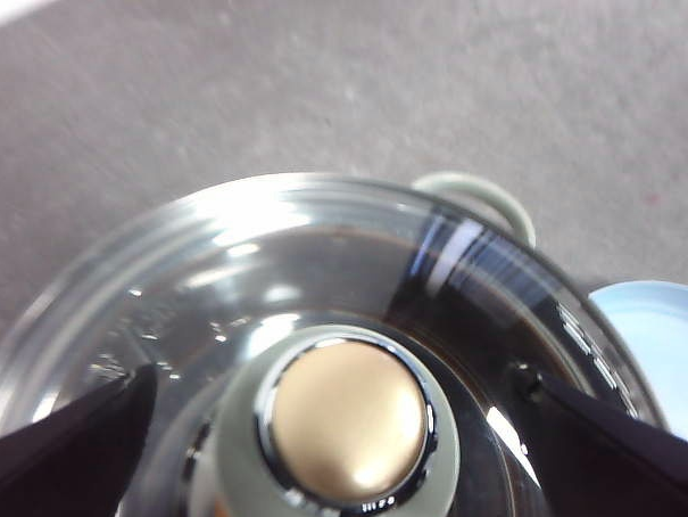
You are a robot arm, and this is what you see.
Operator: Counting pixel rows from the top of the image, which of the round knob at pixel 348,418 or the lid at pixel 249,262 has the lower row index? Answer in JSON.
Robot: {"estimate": "the lid"}
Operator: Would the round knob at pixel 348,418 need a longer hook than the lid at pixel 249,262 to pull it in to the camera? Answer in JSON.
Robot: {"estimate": "no"}
